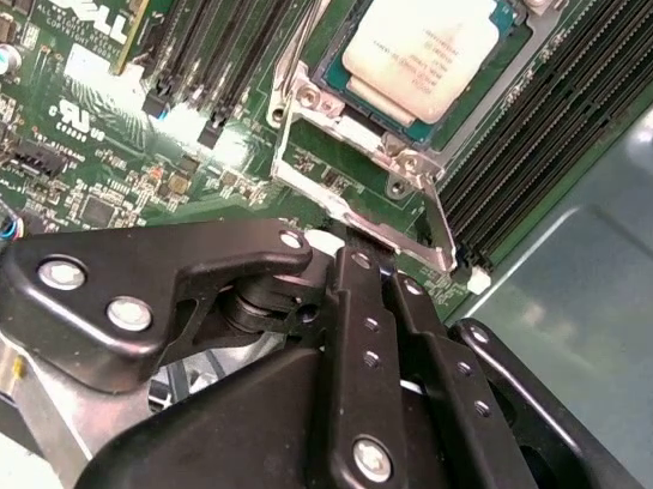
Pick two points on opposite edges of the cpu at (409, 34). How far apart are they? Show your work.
True size ≈ 4.4 cm
Edges: (368, 7), (474, 77)
Apparent size = √((474 - 368)² + (77 - 7)²) = 127 px
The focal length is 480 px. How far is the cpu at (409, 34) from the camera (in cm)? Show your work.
Distance from the camera = focal length · true size / apparent size = 480 · 4.4 / 127 = 16.6 cm
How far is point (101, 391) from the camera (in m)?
0.069
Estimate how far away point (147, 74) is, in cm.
15.7
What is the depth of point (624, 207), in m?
0.174
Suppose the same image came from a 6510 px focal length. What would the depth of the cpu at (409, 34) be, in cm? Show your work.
Distance from the camera = focal length · true size / apparent size = 6510 · 4.4 / 127 = 225.5 cm
